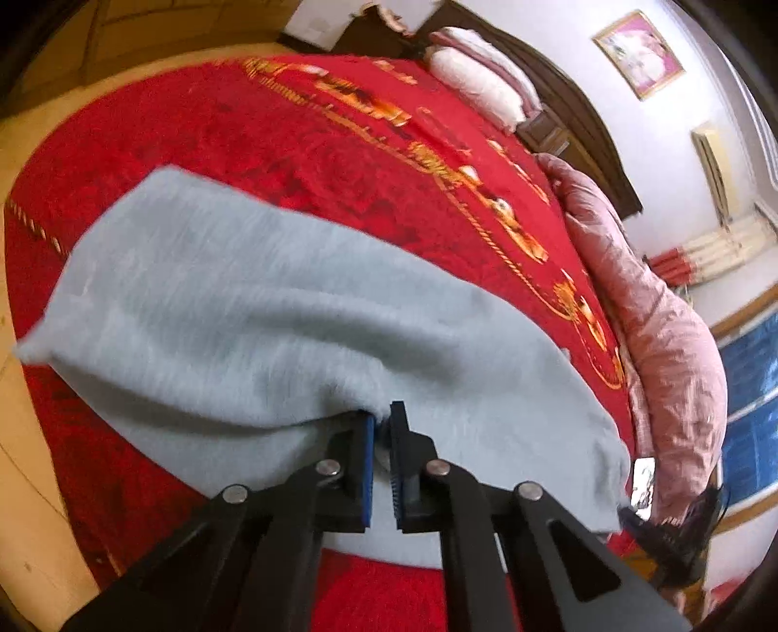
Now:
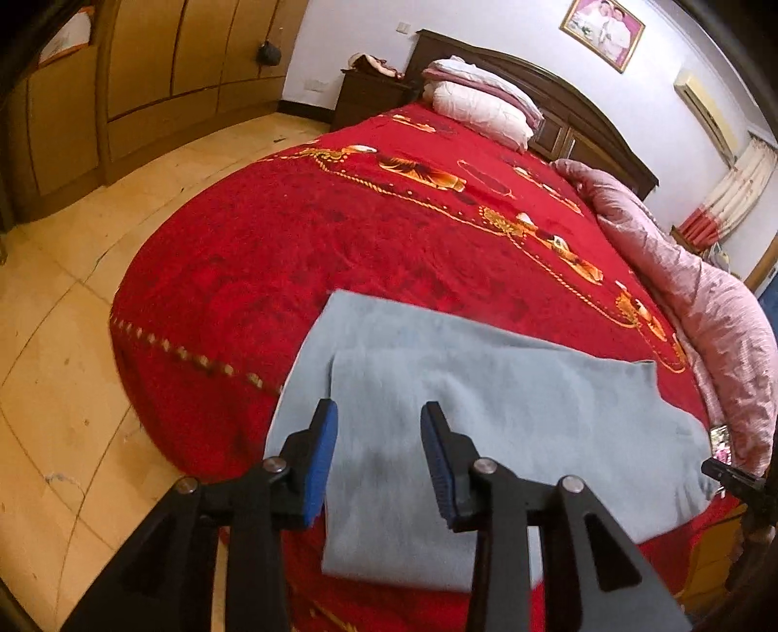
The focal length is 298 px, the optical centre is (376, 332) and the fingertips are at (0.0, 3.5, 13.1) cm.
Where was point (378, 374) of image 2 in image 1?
[162, 247]
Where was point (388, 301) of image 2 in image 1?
[212, 180]
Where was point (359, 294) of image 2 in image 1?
[188, 172]
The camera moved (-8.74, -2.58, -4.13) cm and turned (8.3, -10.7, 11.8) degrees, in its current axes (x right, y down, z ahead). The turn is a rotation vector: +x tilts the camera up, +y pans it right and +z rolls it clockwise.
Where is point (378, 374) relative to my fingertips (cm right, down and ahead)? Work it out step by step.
Match in image 1: (162, 247)
Lens distortion: too large to triangulate
Depth ~ 17.4 cm
Right of the camera = (x - centre x) * depth / focal length = (378 - 376) * 17.4 / 298 = 0.1 cm
Down from the camera = (y - centre y) * depth / focal length = (374 - 332) * 17.4 / 298 = 2.5 cm
Offset = (right, down, depth) - fingertips = (0.1, 2.5, 17.4) - (0.0, 3.5, 13.1) = (0.1, -1.0, 4.3) cm
Is that point where the fingertips would close? no
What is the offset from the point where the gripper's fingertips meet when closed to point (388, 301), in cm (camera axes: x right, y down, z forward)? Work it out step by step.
Match in image 1: (212, 180)
Lens distortion: too large to triangulate
Depth ~ 20.3 cm
Right of the camera = (x - centre x) * depth / focal length = (388 - 376) * 20.3 / 298 = 0.8 cm
Down from the camera = (y - centre y) * depth / focal length = (301 - 332) * 20.3 / 298 = -2.1 cm
Offset = (right, down, depth) - fingertips = (0.8, -2.1, 20.3) - (0.0, 3.5, 13.1) = (0.8, -5.6, 7.2) cm
Is that point where the fingertips would close? no
